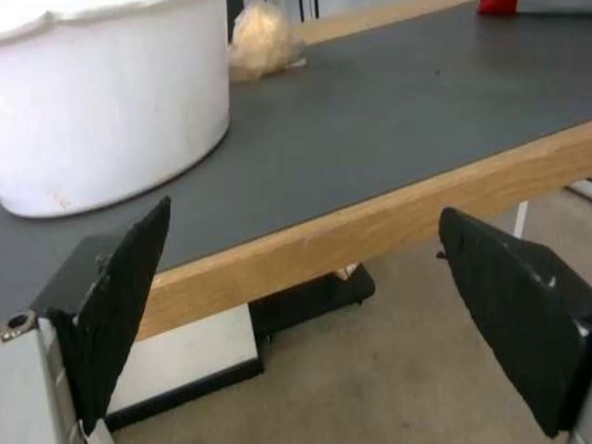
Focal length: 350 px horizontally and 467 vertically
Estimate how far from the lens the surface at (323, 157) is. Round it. About 25 centimeters
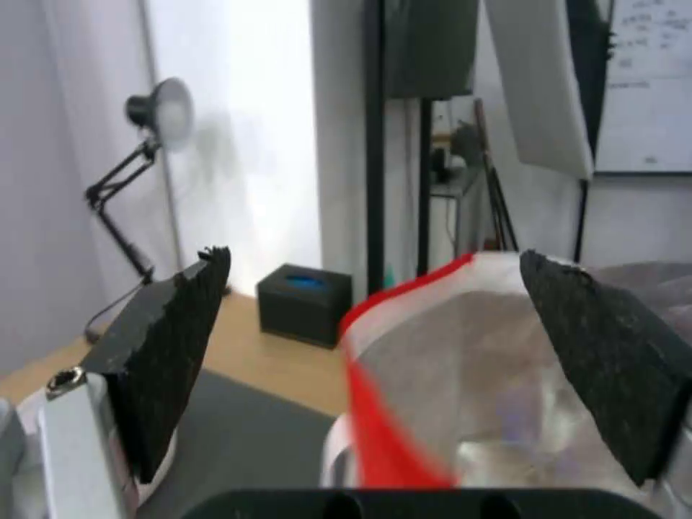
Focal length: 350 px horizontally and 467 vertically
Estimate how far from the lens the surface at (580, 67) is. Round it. About 138 centimeters
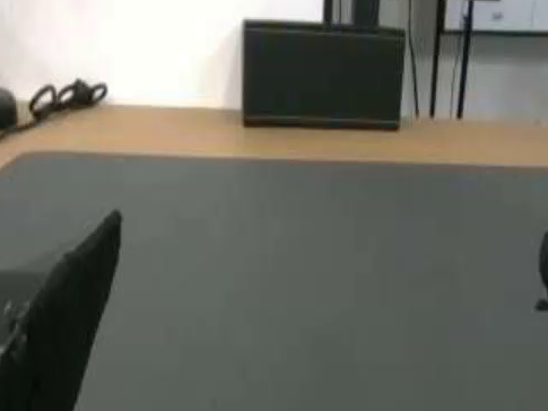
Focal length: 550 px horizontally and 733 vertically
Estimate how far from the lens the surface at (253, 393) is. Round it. About 23 centimeters
